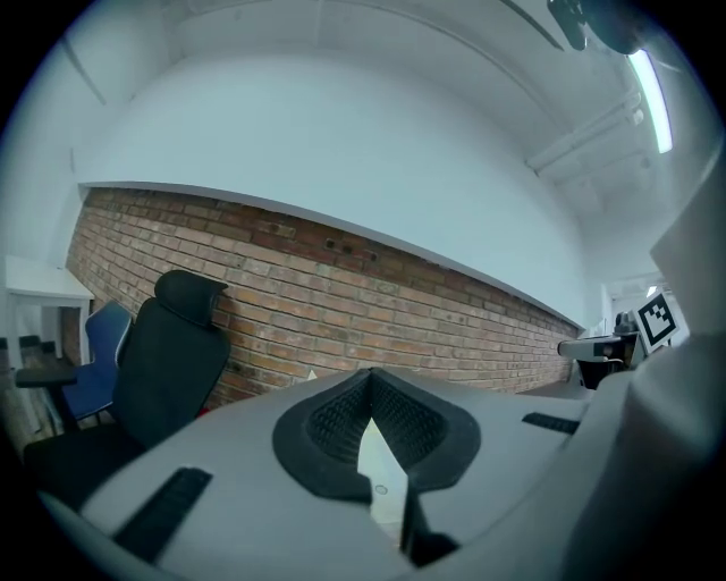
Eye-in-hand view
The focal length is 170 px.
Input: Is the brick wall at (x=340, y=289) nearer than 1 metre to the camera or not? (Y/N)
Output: Y.
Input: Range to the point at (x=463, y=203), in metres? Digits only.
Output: 0.718
